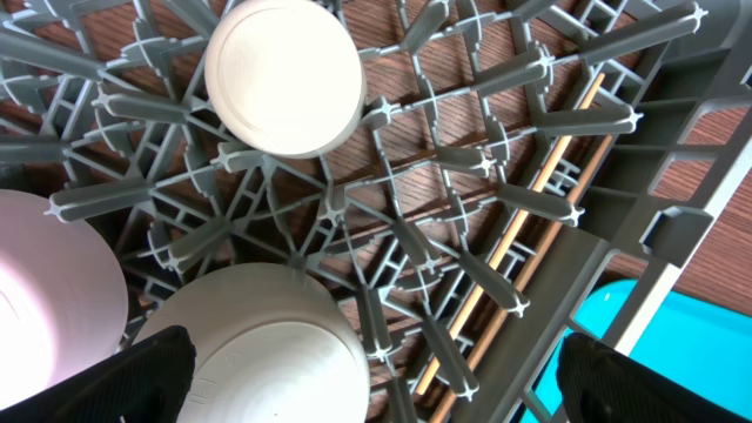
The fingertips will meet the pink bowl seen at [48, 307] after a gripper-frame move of 5.9 inches left, 1.7 inches down and 2.5 inches forward.
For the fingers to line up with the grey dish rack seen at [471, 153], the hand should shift 2.0 inches right.
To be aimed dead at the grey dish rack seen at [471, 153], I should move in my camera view up.
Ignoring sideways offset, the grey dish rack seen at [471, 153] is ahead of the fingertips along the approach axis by 5.0 inches.
